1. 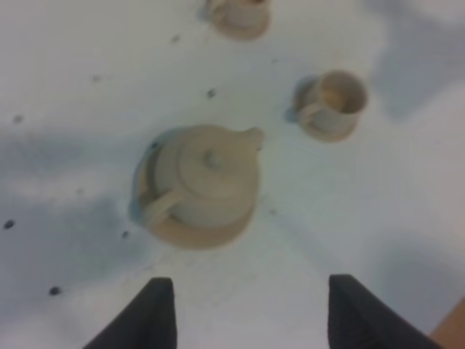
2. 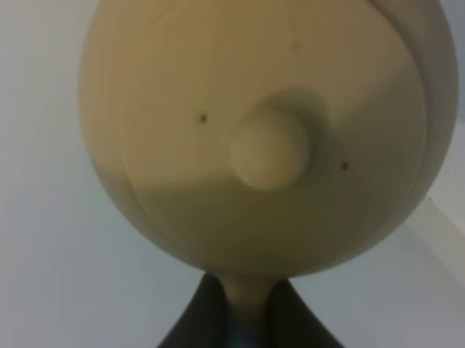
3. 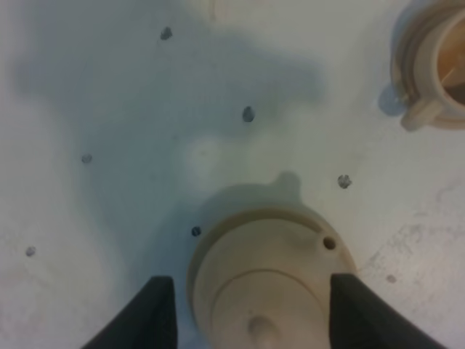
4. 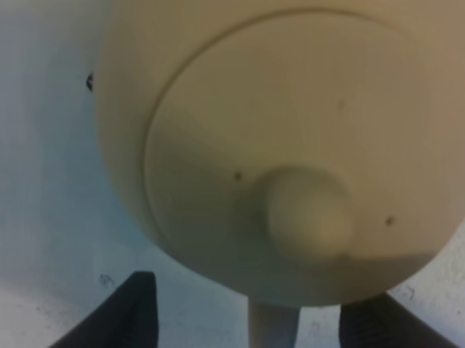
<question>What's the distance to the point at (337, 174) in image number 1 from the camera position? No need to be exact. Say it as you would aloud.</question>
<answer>forty-six centimetres</answer>
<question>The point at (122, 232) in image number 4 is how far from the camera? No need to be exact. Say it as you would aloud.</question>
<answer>eighteen centimetres</answer>
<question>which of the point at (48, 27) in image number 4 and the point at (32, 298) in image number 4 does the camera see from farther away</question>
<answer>the point at (32, 298) in image number 4</answer>
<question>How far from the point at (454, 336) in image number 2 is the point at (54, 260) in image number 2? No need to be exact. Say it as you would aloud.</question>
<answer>twenty-three centimetres</answer>
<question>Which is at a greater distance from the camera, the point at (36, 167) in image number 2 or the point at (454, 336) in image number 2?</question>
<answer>the point at (454, 336) in image number 2</answer>
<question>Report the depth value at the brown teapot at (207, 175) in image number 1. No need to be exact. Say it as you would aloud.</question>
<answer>thirty-six centimetres</answer>
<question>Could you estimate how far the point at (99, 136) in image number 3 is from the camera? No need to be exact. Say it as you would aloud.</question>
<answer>twenty-nine centimetres</answer>
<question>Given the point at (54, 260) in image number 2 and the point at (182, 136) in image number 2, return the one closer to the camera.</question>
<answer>the point at (182, 136) in image number 2</answer>
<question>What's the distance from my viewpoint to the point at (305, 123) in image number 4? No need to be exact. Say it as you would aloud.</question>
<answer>eight centimetres</answer>
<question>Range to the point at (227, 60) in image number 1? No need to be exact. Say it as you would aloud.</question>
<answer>forty-six centimetres</answer>
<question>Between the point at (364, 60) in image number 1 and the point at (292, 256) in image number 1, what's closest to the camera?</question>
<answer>the point at (292, 256) in image number 1</answer>
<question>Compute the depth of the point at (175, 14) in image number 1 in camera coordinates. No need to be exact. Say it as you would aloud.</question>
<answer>forty-five centimetres</answer>
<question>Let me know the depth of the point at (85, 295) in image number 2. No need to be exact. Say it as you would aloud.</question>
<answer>twenty-four centimetres</answer>
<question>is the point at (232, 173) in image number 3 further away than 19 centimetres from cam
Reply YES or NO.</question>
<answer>YES</answer>
